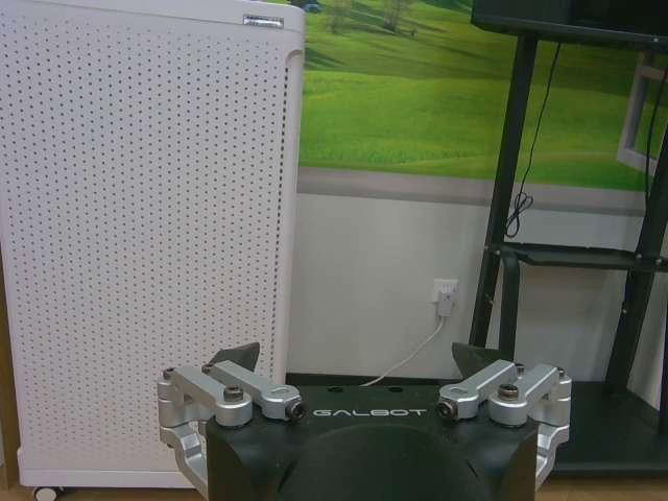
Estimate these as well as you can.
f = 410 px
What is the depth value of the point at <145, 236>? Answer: 78.9 cm
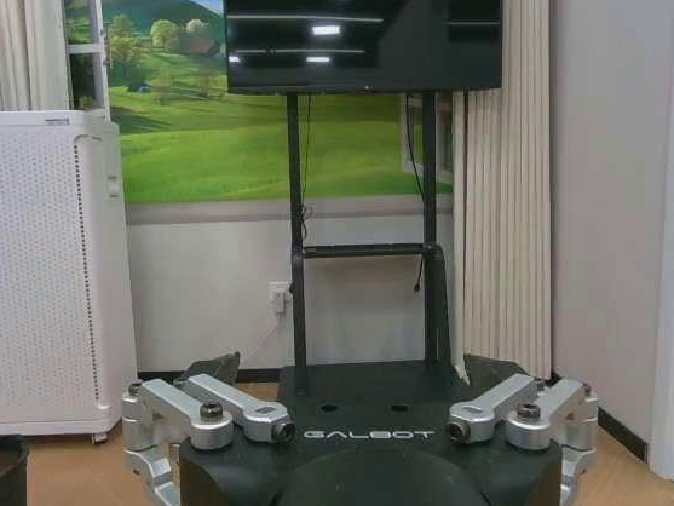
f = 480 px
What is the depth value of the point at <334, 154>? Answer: 191.8 cm
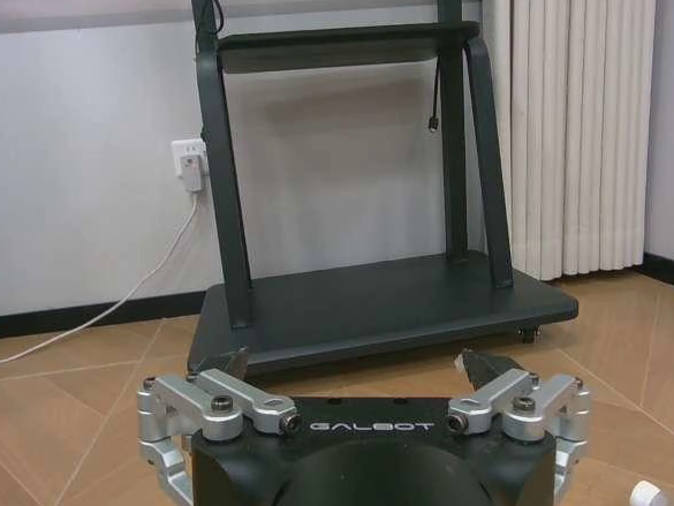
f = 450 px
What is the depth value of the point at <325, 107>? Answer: 108.9 cm
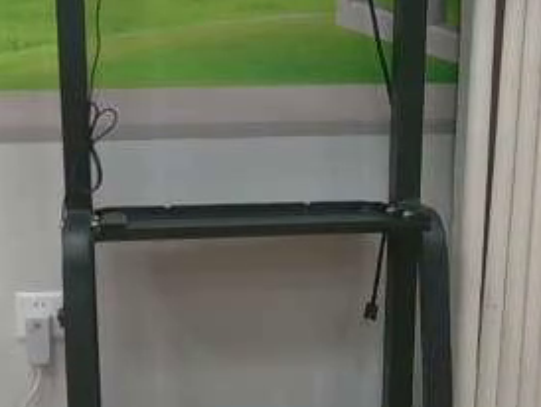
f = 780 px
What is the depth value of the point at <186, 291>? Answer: 134.9 cm
